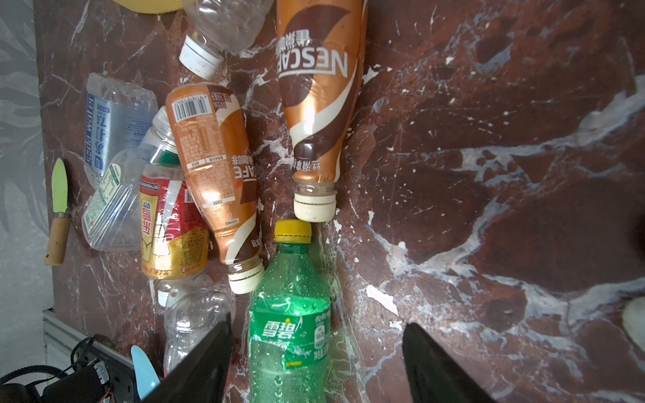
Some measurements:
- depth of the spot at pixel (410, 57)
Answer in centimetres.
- 15.8 centimetres
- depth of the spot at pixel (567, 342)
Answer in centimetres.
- 12.7 centimetres
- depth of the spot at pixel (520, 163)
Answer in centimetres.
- 13.3 centimetres
